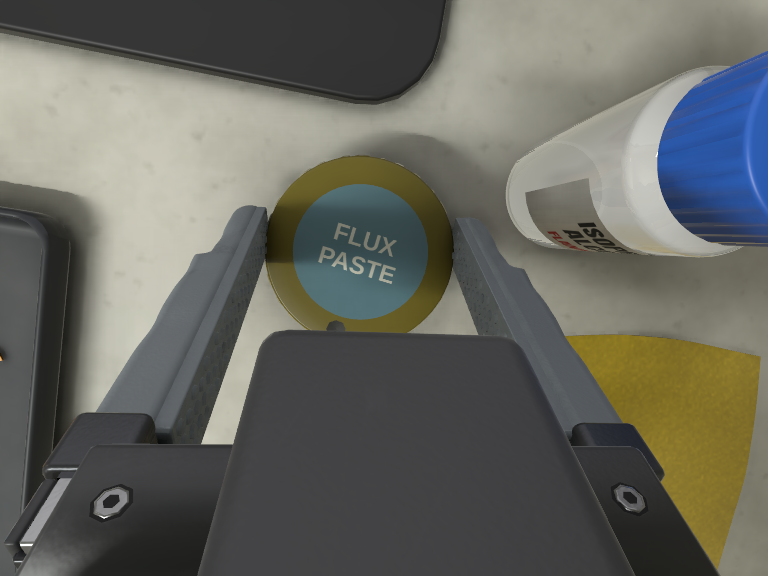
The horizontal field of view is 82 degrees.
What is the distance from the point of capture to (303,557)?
30 mm

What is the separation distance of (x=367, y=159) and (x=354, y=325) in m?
0.061

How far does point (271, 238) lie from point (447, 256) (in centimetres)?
6.5

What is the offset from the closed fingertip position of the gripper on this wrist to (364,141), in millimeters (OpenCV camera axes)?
(0, -42, 21)

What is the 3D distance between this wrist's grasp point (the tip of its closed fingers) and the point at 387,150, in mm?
45

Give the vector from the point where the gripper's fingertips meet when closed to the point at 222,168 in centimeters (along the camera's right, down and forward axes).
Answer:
(-5.9, -2.9, 1.7)

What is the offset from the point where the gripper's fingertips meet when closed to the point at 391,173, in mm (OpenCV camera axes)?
(11, -21, -7)

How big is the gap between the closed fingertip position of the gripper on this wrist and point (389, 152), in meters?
0.045

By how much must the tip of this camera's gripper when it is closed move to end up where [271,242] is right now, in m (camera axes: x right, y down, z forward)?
(-0.032, 0.005, -0.009)

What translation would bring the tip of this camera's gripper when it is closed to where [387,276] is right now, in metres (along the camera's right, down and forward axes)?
(0.010, 0.017, -0.003)

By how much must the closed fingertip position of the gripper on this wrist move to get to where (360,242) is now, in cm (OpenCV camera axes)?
(0.0, 0.5, -0.6)

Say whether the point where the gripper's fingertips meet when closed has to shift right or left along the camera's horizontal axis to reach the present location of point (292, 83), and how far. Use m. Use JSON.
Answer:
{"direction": "left", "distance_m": 0.028}

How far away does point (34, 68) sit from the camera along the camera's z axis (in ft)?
0.568

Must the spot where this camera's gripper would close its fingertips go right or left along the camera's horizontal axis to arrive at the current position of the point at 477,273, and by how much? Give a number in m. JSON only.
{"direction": "right", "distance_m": 0.038}

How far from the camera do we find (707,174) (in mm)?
92

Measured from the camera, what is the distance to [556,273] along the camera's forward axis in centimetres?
20.3

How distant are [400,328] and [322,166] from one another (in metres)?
0.066

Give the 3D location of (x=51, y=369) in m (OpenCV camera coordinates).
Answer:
(-0.135, 0.033, 0.178)

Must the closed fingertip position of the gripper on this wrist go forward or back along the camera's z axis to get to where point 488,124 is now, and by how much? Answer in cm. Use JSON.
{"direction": "forward", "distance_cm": 2.5}

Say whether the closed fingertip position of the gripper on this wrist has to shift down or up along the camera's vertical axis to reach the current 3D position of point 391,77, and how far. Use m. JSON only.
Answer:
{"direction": "up", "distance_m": 0.064}
